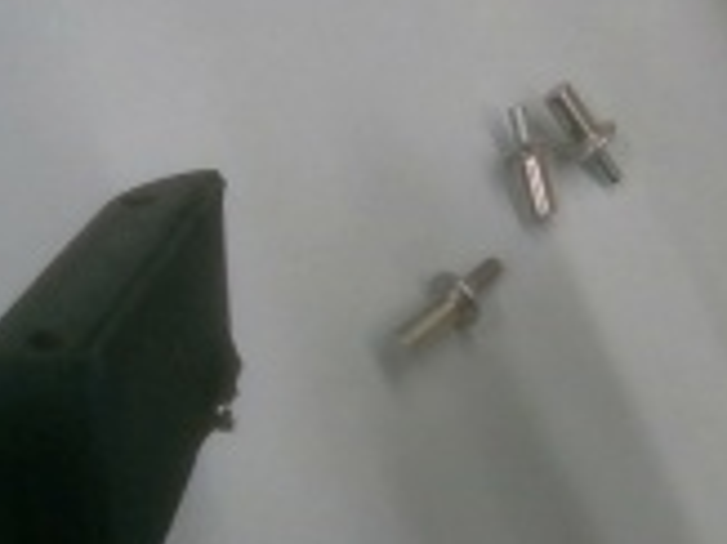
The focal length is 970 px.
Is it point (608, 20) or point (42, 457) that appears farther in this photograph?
point (608, 20)

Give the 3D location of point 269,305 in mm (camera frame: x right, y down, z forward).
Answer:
(-13, 5, 143)

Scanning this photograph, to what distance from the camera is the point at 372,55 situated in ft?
0.492

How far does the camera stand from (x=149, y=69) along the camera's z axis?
5.87 inches

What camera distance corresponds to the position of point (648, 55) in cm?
15.1

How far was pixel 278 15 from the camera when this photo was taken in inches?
5.94

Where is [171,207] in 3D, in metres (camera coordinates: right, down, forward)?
(-0.017, -0.006, 0.089)

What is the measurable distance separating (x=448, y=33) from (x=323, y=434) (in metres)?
0.064

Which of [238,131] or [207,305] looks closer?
[207,305]

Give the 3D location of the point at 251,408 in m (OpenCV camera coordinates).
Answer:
(-0.015, 0.019, 0.140)

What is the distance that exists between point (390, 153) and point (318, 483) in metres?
0.049

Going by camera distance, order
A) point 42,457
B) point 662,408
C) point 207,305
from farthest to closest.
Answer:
point 662,408
point 207,305
point 42,457

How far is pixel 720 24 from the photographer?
0.152 m

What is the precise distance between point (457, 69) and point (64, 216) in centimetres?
6.3

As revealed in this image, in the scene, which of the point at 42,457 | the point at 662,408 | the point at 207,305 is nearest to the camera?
the point at 42,457

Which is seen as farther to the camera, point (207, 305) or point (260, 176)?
point (260, 176)

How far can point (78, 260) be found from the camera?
0.266 feet

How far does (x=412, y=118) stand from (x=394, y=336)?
3.4cm

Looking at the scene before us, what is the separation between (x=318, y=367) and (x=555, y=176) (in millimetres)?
46

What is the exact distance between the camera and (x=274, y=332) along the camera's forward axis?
142mm

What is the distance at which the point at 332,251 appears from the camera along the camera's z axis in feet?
0.473

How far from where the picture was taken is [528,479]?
13.9 cm

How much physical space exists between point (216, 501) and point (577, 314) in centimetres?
5.7
